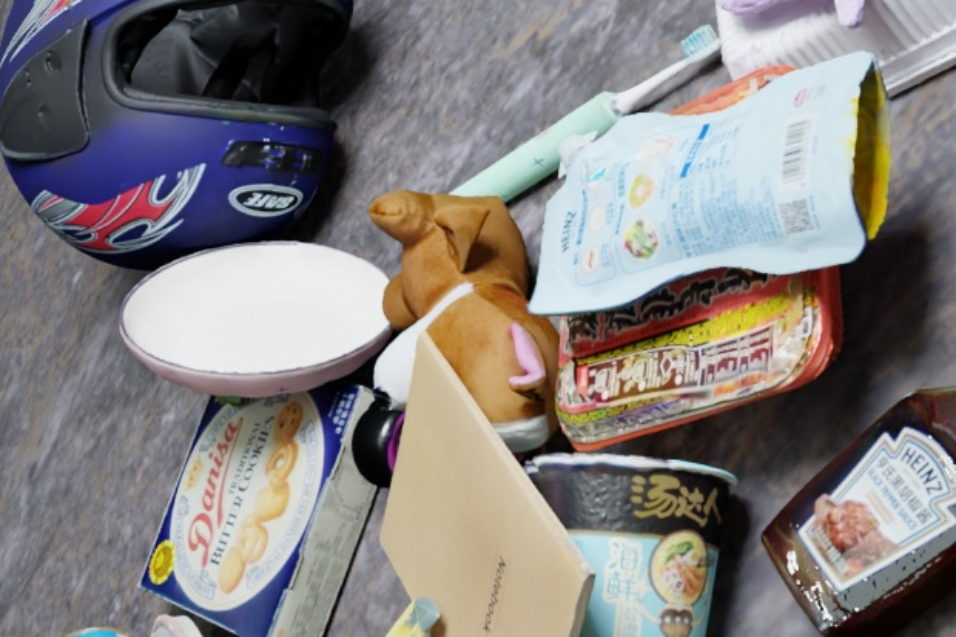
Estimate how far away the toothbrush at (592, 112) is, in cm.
90.5
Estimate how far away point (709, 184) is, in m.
0.67
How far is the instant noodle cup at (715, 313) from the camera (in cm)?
74.7
